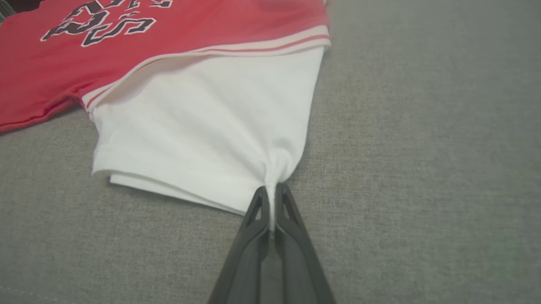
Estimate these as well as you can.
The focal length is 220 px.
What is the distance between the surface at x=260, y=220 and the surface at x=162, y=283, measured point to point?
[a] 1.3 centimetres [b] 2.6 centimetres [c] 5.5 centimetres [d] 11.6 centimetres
c
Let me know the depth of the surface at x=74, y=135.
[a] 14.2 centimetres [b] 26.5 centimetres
a
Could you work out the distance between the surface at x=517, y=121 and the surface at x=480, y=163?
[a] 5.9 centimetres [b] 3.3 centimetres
b
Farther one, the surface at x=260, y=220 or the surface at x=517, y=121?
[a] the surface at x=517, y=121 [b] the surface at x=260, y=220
a
